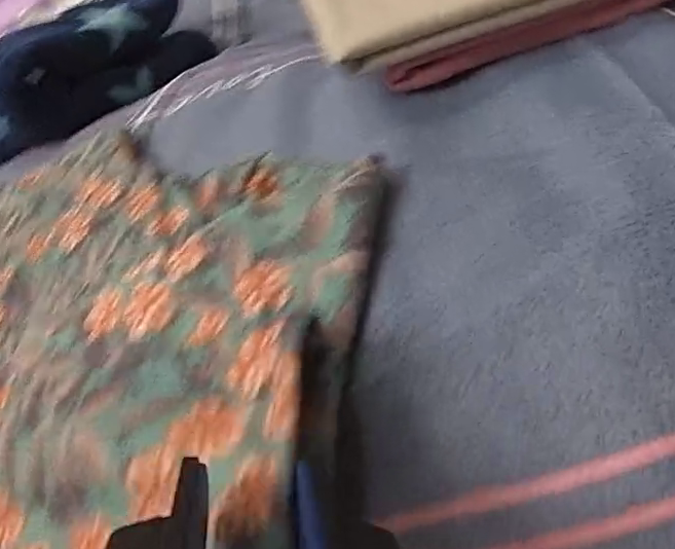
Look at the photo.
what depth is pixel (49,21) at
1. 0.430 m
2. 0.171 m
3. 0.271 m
1. 0.430 m
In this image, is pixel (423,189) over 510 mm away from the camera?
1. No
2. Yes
1. No
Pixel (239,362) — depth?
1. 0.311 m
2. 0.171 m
2. 0.171 m
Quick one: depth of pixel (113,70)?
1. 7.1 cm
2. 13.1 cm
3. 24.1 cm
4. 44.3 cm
4. 44.3 cm
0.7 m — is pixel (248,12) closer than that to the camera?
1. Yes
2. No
1. Yes
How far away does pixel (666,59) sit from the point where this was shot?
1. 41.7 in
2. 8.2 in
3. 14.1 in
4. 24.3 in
2. 8.2 in
